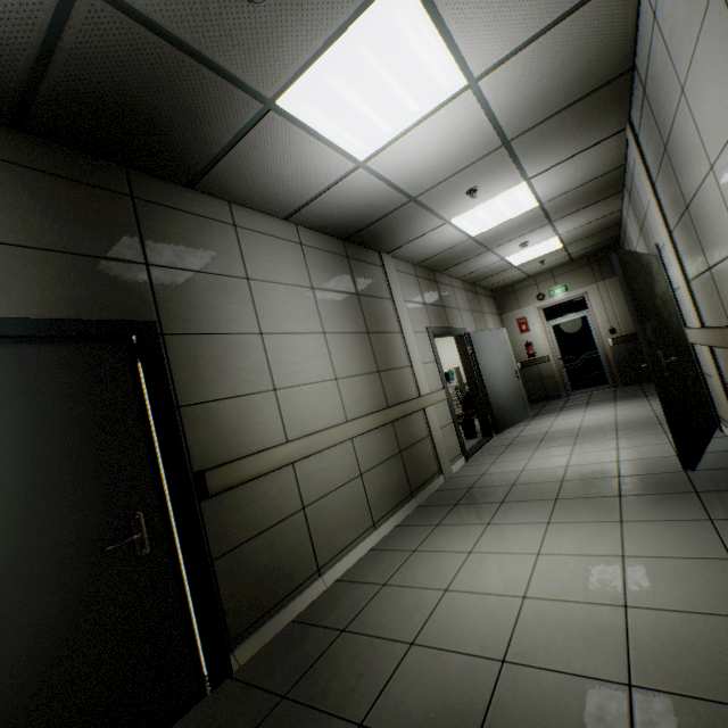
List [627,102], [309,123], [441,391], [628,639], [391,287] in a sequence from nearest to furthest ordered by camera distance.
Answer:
[628,639] → [309,123] → [627,102] → [391,287] → [441,391]

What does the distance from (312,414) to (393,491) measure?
138cm

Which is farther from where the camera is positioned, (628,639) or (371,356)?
(371,356)

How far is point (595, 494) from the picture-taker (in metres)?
3.25

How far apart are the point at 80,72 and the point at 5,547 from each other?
89.1 inches

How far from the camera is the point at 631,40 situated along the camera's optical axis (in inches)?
101

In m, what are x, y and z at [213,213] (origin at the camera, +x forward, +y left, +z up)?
(2.99, 1.24, 1.24)

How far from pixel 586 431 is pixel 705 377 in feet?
5.81

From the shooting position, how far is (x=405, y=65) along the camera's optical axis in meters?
2.27

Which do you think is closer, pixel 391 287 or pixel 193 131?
pixel 193 131

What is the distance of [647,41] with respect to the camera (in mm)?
2379

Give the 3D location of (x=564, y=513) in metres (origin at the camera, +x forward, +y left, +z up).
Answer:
(3.04, -1.68, -1.25)

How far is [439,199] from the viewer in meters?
4.10

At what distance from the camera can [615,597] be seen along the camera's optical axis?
1932mm

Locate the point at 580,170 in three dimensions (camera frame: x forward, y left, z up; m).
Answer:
(4.31, -2.56, 2.30)

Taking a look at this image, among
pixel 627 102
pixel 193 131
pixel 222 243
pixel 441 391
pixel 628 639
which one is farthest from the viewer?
pixel 441 391

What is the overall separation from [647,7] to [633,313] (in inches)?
84.6

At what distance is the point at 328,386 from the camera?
3555 millimetres

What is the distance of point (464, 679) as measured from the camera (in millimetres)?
1675

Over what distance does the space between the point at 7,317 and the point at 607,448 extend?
554 centimetres

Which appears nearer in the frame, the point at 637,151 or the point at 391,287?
the point at 637,151

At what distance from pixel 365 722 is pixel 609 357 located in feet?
31.4

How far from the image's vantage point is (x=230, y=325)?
2.83 metres
